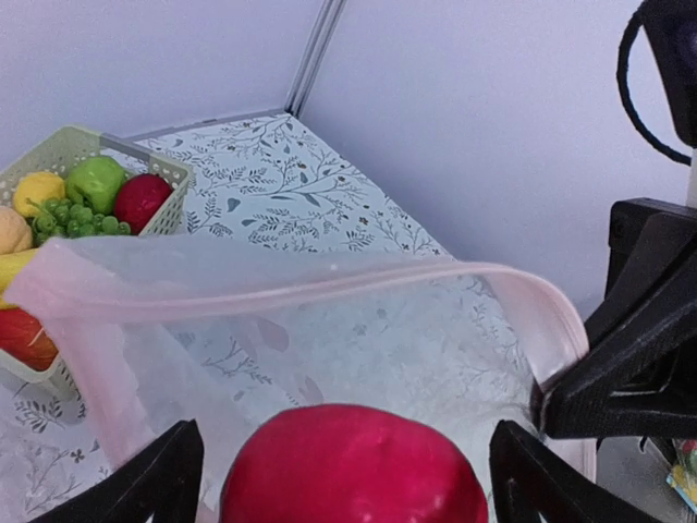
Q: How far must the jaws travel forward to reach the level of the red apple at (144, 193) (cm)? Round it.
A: 29cm in the pointing direction.
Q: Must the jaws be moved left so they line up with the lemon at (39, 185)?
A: Yep
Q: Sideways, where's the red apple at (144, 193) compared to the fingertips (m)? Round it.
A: Best guess: 0.22m left.
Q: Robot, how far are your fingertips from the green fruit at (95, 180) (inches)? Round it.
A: Close to 16in.
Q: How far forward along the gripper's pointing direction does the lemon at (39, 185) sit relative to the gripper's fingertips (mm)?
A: 253mm from the fingertips.
